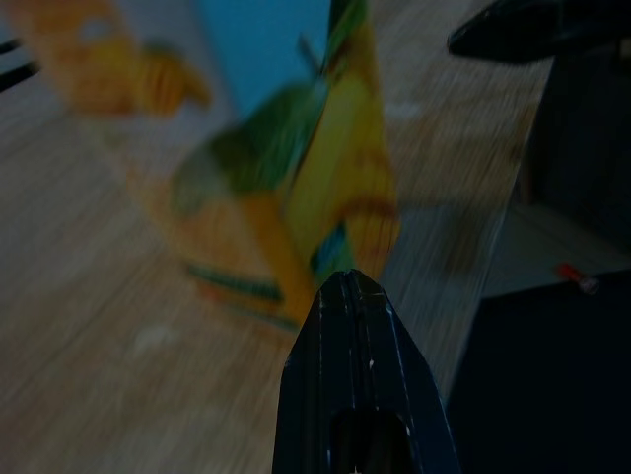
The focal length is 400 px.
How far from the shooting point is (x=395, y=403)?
64mm

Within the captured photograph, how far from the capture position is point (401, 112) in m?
0.27

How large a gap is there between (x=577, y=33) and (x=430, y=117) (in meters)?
0.10

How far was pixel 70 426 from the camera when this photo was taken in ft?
0.51

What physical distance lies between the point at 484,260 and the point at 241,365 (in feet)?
0.39

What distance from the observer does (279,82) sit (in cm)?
9.9

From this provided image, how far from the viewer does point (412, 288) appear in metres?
0.17

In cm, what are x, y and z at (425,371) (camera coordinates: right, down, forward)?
(2.0, 2.4, 6.9)

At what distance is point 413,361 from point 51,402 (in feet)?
0.55

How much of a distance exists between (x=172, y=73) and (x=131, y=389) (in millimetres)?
135

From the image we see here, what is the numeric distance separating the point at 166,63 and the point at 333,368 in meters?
0.07

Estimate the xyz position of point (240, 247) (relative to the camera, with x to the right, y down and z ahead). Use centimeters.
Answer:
(-2.4, 0.3, 12.3)

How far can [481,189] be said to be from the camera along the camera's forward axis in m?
0.21

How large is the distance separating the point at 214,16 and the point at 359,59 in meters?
0.06

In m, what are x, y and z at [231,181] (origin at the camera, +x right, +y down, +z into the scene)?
(-0.022, -0.014, 0.102)

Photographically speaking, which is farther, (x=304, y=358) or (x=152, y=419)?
(x=152, y=419)

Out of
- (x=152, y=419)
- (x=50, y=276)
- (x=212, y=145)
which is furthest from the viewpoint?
(x=50, y=276)

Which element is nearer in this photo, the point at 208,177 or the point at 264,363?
the point at 208,177

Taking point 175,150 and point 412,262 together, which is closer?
point 175,150

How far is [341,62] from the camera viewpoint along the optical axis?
11.4 cm

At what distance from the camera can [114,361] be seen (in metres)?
0.17

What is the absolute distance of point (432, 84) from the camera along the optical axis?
28.9 centimetres

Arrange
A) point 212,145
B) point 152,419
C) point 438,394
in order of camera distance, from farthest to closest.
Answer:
point 152,419 > point 212,145 > point 438,394
